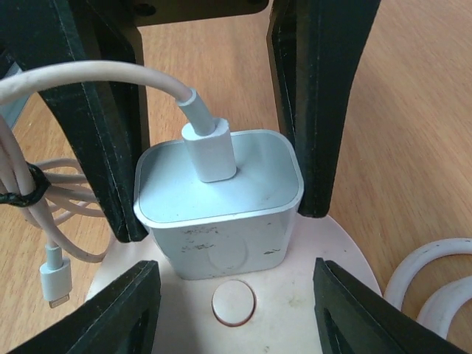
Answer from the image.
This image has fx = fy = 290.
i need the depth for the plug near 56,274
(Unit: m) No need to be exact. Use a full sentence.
From the viewpoint of this photo, the plug near 56,274 is 0.09 m away.
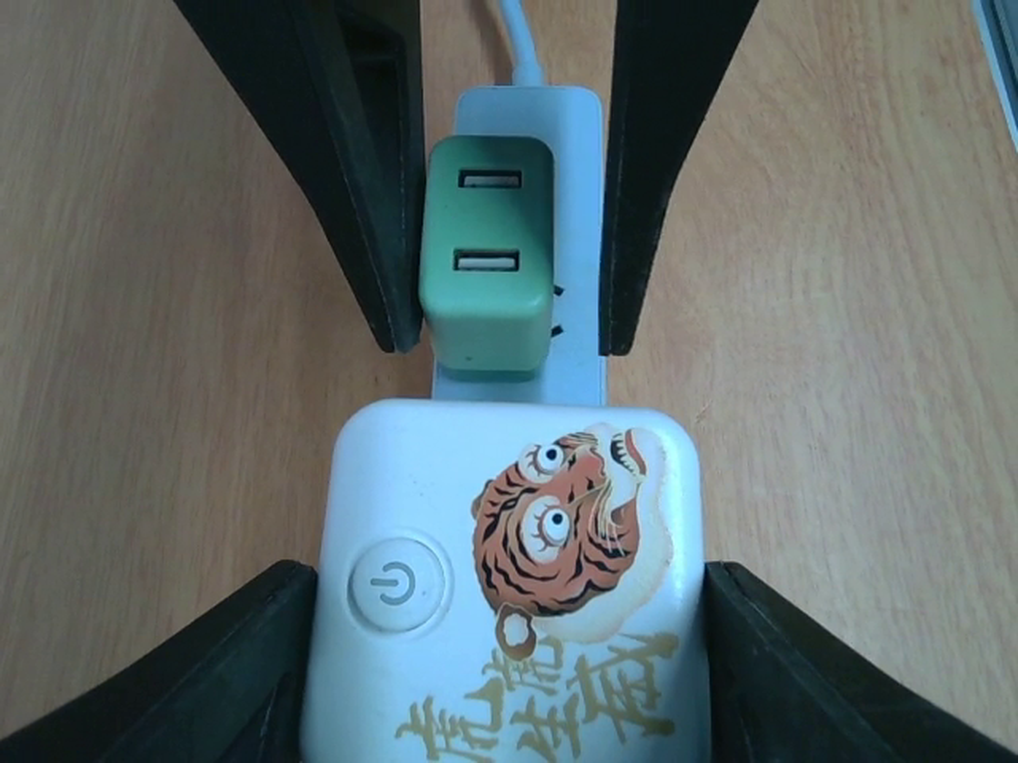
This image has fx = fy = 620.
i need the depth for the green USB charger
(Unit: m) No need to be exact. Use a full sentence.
From the viewpoint of this photo, the green USB charger is 0.12 m away.
